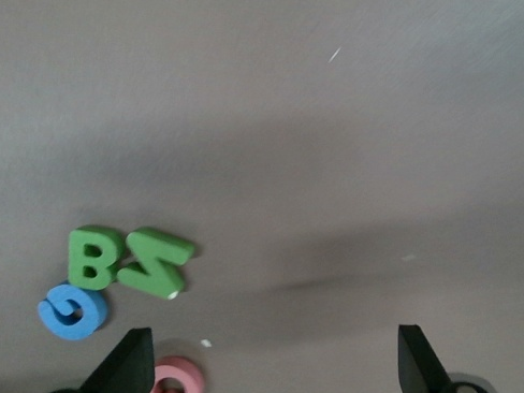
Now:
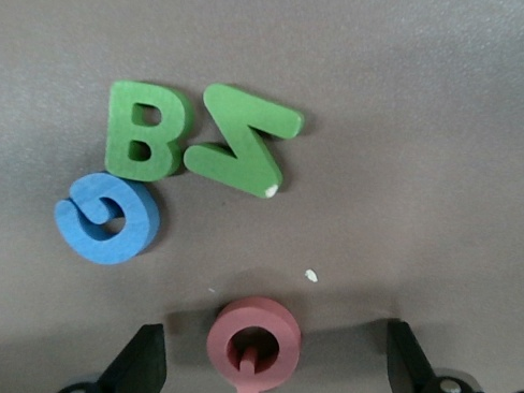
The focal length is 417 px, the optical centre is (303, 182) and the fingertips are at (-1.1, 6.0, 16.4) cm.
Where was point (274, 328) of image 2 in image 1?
[182, 377]
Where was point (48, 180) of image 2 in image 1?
[33, 286]
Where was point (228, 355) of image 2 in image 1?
out of view
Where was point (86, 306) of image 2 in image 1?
[61, 364]
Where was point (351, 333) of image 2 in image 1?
[236, 378]
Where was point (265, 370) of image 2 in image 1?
out of view
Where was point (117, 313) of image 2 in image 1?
[82, 367]
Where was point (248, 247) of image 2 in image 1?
[164, 326]
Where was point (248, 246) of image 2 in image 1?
[164, 325]
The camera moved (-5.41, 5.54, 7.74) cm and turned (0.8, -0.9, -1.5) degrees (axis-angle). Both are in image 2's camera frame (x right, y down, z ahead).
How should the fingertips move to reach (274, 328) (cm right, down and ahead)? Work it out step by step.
In image 1: (182, 377)
Lens distortion: small
Without the rotation = (182, 377) rotated by (-0.8, 0.9, 1.5) degrees = (183, 380)
Shift in x = 183 - 274 = -91 px
Pixels from centre = 183 - 303 = -120 px
Depth = (focal length * move right - pixels from centre * move ahead) / shift = (417 * (-5.41) - (-120) * 7.74) / (-91) = (-2255.97 - (-928.8)) / (-91) = -1327.17 / (-91) = 14.6 cm
Right of the camera = (x - centre x) * depth / focal length = (274 - 303) * 14.6 / 417 = -1.0 cm
Down from the camera = (y - centre y) * depth / focal length = (328 - 182) * 14.6 / 417 = 5.1 cm
Offset = (right, down, depth) - fingertips = (-1.0, 5.1, 14.6) - (-1.1, 6.0, 16.4) = (0.1, -0.9, -1.8) cm
Between the fingers? maybe
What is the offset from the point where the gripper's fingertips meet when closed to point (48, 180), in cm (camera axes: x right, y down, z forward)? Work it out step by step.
In image 1: (33, 286)
Lens distortion: small
Without the rotation = (33, 286) rotated by (-0.8, 0.9, 1.5) degrees = (39, 284)
Shift in y = 284 - 180 = 104 px
Pixels from centre = 284 - 182 = 102 px
Depth = (focal length * move down - pixels from centre * move ahead) / shift = (417 * 5.54 - 102 * 7.74) / 104 = (2310.18 - 789.48) / 104 = 1520.7 / 104 = 14.6 cm
Right of the camera = (x - centre x) * depth / focal length = (48 - 303) * 14.6 / 417 = -8.9 cm
Down from the camera = (y - centre y) * depth / focal length = (180 - 182) * 14.6 / 417 = -0.1 cm
Offset = (right, down, depth) - fingertips = (-8.9, -0.1, 14.6) - (-1.1, 6.0, 16.4) = (-7.8, -6.1, -1.8) cm
Between the fingers? no
